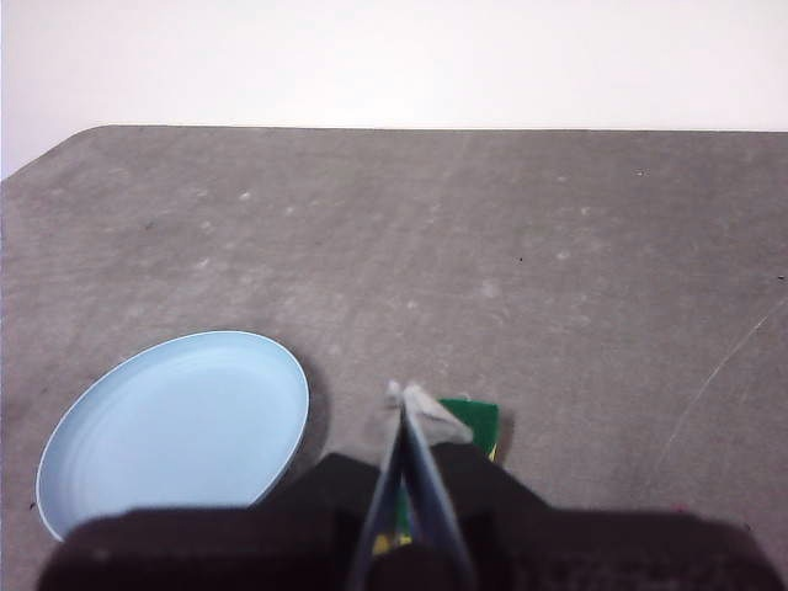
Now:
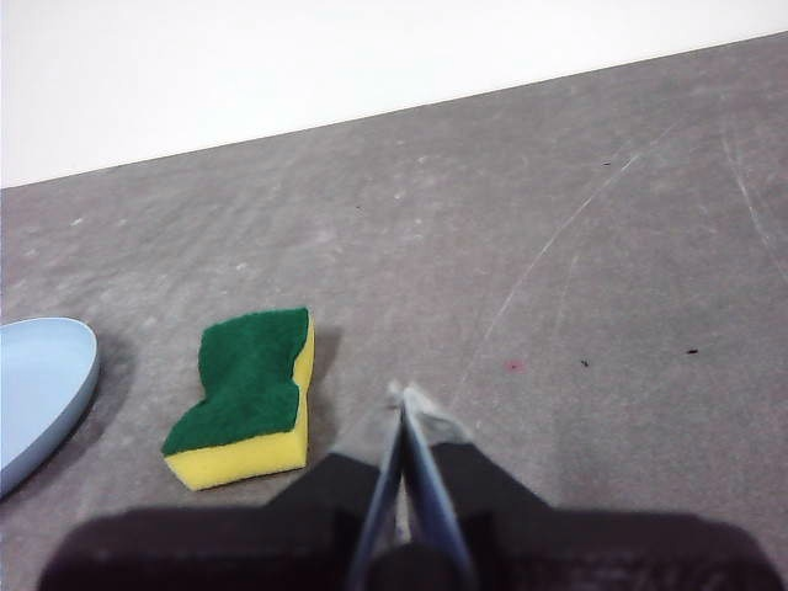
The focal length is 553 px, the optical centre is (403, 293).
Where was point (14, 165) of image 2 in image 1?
[174, 107]
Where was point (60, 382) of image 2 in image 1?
[268, 401]
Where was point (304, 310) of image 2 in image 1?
[494, 408]
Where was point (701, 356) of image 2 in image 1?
out of view
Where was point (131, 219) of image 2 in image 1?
[297, 209]
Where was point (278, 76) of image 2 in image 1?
[446, 76]
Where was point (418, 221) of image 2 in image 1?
[583, 297]
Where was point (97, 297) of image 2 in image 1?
[282, 304]
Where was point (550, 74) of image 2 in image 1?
[725, 125]
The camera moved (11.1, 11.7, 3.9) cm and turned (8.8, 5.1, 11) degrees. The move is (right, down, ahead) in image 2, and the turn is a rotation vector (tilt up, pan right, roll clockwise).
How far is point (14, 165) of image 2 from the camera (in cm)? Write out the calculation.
In image 1: (174, 107)
Lens distortion: small
Corrected for the turn = (174, 107) rotated by (-8.8, -5.1, -11) degrees = (99, 243)
Disparity in x = 99 - 14 = 85 px
Pixels from centre = 99 - 403 = -304 px
Depth = (focal length * move right - pixels from centre * move ahead) / disparity = (553 * 11.1 - (-304) * 3.9) / 85 = (6138.3 - (-1185.6)) / 85 = 7323.9 / 85 = 86.2 cm
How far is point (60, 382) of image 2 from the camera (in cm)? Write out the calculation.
In image 1: (268, 401)
Lens distortion: small
Corrected for the turn = (268, 401) rotated by (-8.8, -5.1, -11) degrees = (241, 527)
Disparity in x = 241 - 60 = 181 px
Pixels from centre = 241 - 403 = -162 px
Depth = (focal length * move right - pixels from centre * move ahead) / disparity = (553 * 11.1 - (-162) * 3.9) / 181 = (6138.3 - (-631.8)) / 181 = 6770.1 / 181 = 37.4 cm
